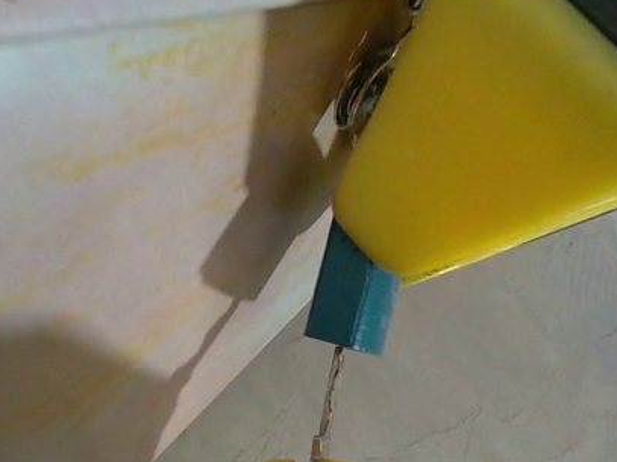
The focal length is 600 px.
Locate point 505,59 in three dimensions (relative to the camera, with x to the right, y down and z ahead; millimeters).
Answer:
(21, -18, 64)

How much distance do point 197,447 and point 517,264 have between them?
0.26m

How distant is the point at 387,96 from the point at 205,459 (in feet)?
0.46

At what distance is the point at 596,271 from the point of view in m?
0.43

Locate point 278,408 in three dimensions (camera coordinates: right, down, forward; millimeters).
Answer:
(-10, 61, 201)

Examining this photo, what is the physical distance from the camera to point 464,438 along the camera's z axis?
24.6cm

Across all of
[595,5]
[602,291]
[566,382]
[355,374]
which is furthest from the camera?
[602,291]

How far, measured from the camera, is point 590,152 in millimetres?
62

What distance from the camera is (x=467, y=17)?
0.213ft

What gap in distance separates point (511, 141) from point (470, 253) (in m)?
0.01

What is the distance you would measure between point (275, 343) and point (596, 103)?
0.17 m

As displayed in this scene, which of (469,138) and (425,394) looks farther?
(425,394)

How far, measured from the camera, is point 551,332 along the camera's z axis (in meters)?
0.34

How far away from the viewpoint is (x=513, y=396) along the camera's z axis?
0.931 feet

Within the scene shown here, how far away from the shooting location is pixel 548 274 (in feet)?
1.26

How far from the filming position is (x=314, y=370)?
0.22 metres

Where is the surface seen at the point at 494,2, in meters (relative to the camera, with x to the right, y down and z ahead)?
(0.019, -0.024, 0.063)

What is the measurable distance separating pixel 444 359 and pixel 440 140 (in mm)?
219

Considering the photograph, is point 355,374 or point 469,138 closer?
point 469,138

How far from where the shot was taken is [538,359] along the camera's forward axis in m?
0.32

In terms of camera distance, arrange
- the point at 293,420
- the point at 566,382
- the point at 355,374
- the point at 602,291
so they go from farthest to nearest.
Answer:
the point at 602,291, the point at 566,382, the point at 355,374, the point at 293,420

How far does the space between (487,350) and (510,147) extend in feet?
0.82

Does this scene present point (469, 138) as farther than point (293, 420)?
No
